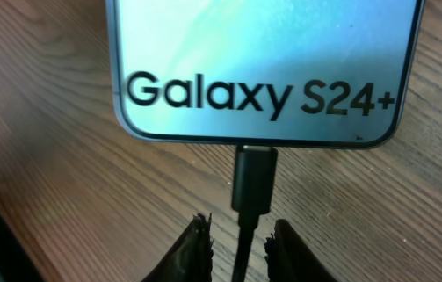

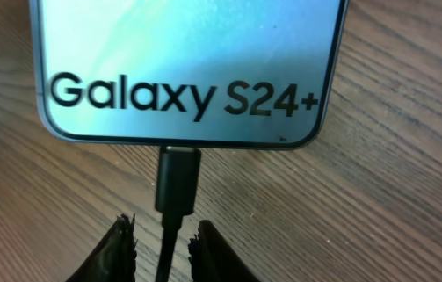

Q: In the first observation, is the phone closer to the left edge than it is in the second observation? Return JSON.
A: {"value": "no"}
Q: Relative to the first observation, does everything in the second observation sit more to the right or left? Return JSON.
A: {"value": "left"}
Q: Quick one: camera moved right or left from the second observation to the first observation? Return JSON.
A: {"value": "left"}
